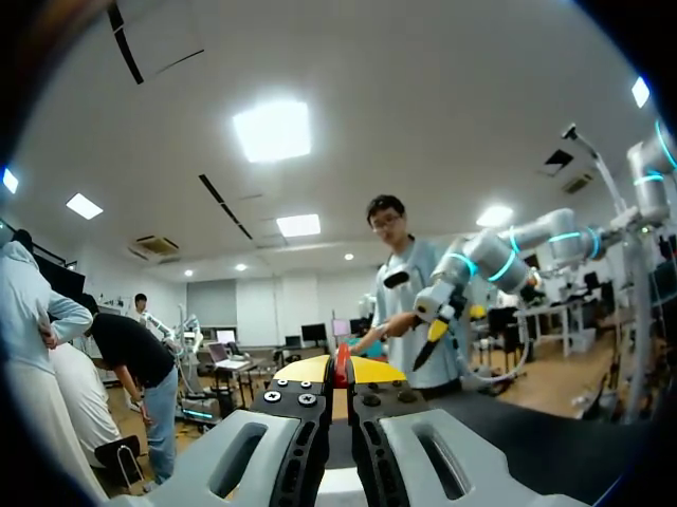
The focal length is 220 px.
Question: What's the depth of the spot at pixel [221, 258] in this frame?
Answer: about 12.3 ft

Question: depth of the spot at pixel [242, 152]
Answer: about 5.7 ft

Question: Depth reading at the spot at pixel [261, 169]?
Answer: about 6.6 ft

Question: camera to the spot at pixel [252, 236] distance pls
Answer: about 11.1 ft

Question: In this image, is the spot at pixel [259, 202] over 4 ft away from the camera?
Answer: yes

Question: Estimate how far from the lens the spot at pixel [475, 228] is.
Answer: about 13.8 ft

